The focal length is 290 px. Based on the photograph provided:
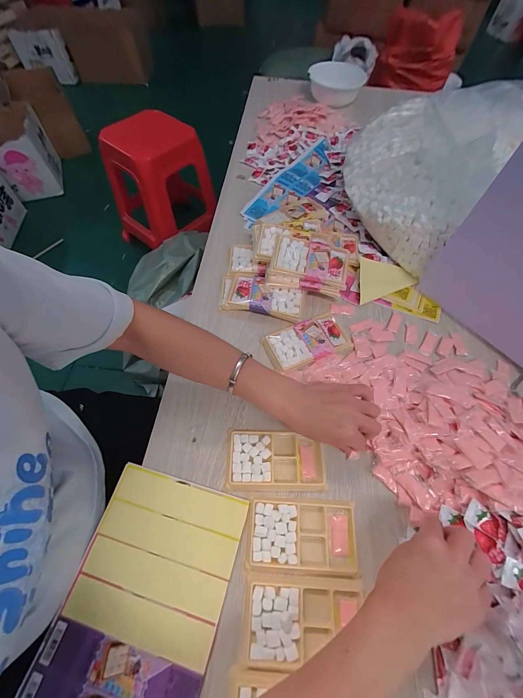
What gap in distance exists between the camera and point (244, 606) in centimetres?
32.1

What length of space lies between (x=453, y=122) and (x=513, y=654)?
32.79 inches

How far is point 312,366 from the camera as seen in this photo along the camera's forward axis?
18.48 inches

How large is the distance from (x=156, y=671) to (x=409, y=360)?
1.657ft

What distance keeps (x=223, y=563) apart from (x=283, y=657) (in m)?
0.104

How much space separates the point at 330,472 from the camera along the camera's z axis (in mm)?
414

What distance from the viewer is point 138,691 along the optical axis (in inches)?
11.44

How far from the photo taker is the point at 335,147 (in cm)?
80.8

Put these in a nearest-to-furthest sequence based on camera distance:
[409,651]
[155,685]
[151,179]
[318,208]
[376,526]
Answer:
[409,651]
[155,685]
[376,526]
[318,208]
[151,179]

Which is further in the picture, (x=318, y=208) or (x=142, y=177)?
(x=142, y=177)

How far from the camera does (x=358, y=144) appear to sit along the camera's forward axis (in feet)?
2.169

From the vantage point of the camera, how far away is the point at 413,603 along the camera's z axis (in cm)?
27.0

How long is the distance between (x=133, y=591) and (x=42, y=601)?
9.0 centimetres

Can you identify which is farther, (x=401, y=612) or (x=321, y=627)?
(x=321, y=627)

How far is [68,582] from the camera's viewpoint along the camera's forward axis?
333 millimetres

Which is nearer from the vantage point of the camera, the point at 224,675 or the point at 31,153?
the point at 224,675

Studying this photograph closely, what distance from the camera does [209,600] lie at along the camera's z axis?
1.065 feet

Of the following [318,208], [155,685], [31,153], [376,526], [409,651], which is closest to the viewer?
[409,651]

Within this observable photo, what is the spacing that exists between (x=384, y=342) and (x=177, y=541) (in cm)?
42.6

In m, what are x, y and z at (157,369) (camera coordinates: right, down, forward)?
(-0.378, 0.075, 1.049)

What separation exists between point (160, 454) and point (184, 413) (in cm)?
6.3

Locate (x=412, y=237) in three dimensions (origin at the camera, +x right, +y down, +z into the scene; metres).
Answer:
(0.278, -0.204, 0.532)

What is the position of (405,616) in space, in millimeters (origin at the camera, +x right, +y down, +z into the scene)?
(132, 245, 266)
